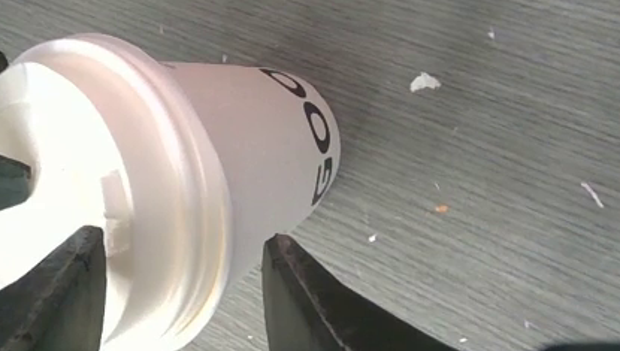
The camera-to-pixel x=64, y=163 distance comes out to 6.0 inches.
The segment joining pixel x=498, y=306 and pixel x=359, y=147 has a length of 3.0 inches.
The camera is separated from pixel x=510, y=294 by 9.6 inches.
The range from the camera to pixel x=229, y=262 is 6.2 inches.
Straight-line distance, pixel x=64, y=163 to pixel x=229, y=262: 1.9 inches.
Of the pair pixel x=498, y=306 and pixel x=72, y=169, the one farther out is pixel x=498, y=306.
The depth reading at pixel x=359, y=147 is 10.1 inches.
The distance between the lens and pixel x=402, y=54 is 9.5 inches.
